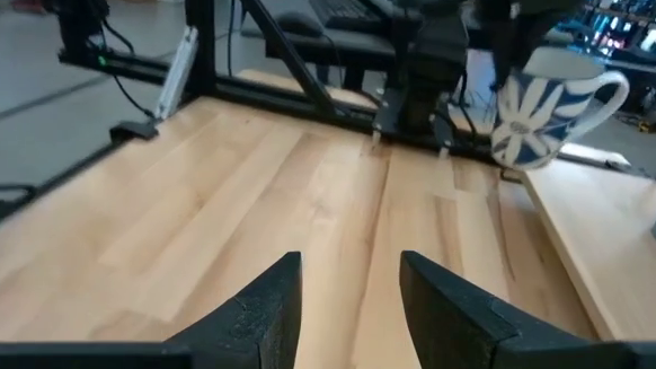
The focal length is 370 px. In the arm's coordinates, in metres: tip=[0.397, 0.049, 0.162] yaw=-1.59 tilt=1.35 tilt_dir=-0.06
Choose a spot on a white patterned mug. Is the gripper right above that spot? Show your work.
White patterned mug: pixel (543, 104)
Going straight down, the gripper lands: below the image
Gap right in the image: about 0.207 m
Gap up in the image: about 0.262 m
Image right, in the arm's axes = (cos(yaw), sin(yaw)) = (cos(-1.59), sin(-1.59)) = (-0.019, -1.000)
Image up, in the arm's axes = (-sin(yaw), cos(yaw)) = (1.000, -0.019)
Move = gap right * image right + gap up * image up = 0.207 * (-0.019, -1.000) + 0.262 * (1.000, -0.019) = (0.258, -0.212) m
Target = tip + move = (0.397, 0.049) + (0.258, -0.212) = (0.655, -0.163) m
Length of the move = sqrt(0.258^2 + (-0.212)^2) = 0.334 m
Lined up (within 0.02 m)? 0.334 >= 0.02, so no
